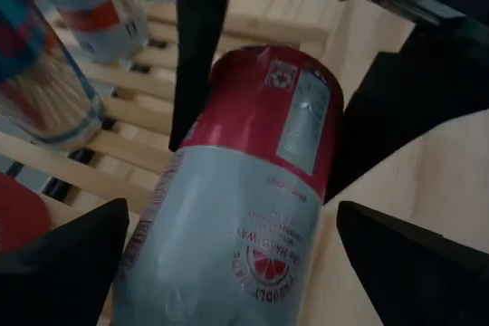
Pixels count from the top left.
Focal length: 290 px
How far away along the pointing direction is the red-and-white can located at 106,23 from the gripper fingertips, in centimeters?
The red-and-white can located at 106,23 is 12.2 cm ahead.

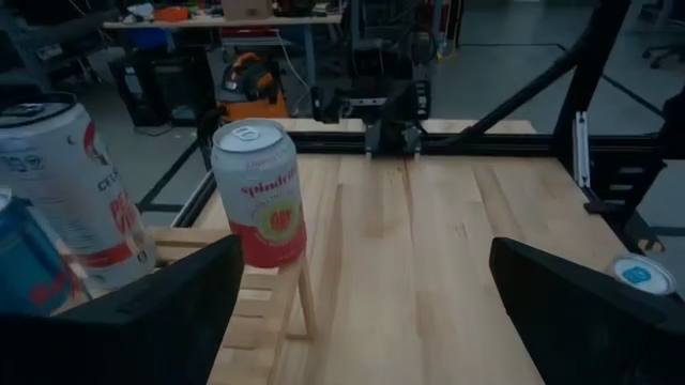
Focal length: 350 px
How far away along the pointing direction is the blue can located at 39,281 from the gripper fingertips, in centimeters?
The blue can located at 39,281 is 7.0 cm ahead.

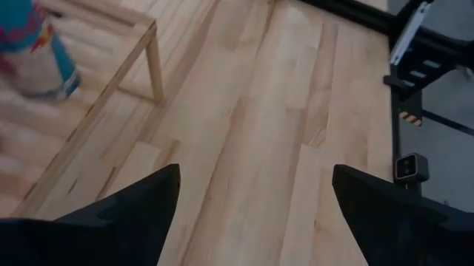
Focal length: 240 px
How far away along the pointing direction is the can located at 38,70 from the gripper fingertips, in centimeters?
The can located at 38,70 is 9.2 cm ahead.

